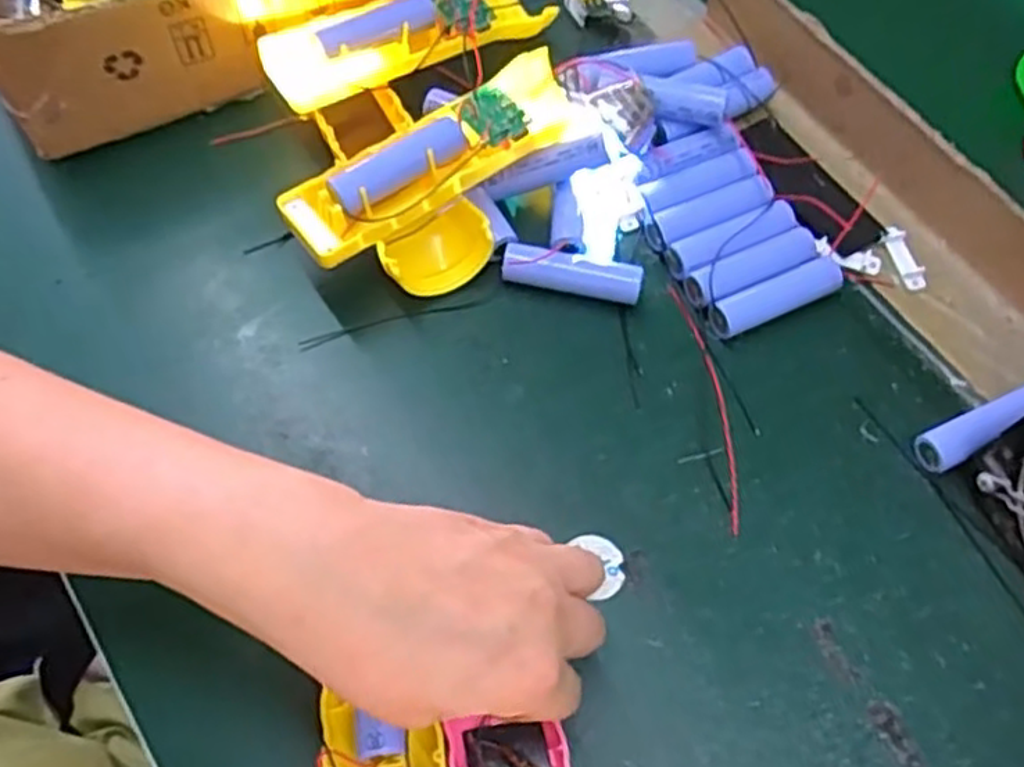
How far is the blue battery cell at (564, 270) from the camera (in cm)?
40.2
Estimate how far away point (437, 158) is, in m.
0.367
